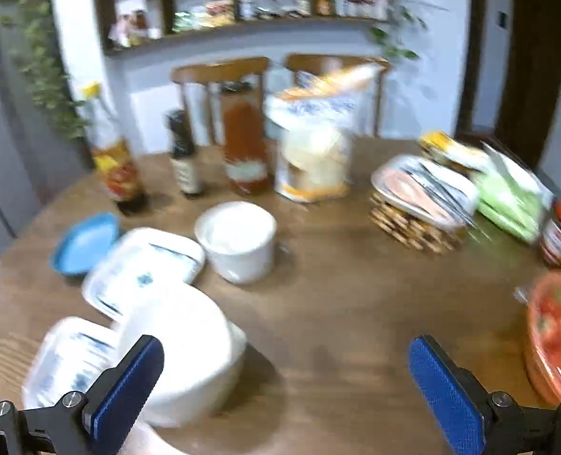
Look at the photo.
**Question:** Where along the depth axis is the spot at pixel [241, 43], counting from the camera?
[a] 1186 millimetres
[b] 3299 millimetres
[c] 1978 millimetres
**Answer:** a

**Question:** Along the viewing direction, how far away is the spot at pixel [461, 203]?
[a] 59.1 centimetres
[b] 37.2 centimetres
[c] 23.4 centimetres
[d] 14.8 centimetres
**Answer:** b

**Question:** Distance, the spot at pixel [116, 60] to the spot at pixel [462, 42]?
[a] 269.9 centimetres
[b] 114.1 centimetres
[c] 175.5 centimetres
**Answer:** c

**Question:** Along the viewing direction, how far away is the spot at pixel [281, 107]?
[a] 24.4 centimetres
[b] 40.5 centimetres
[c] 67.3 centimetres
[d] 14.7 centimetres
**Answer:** b

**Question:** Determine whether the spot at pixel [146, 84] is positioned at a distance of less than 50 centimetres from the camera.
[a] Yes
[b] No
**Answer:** b

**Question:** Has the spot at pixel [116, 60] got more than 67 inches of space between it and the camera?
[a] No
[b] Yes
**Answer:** a

